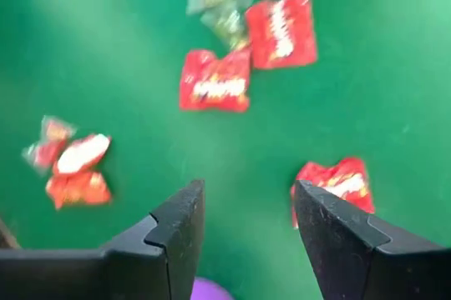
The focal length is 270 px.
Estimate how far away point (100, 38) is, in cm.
34.6
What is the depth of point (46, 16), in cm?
36.0
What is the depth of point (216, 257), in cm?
30.9
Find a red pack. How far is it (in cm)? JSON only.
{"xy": [279, 19], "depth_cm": 30.7}
